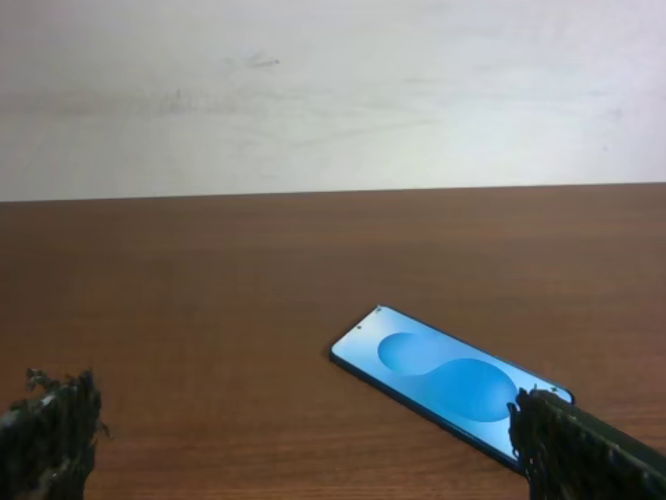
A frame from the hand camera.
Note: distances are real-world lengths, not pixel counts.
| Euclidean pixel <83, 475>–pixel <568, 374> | 33 centimetres |
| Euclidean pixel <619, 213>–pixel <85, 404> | 63 centimetres |
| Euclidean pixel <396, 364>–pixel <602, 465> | 27 centimetres |
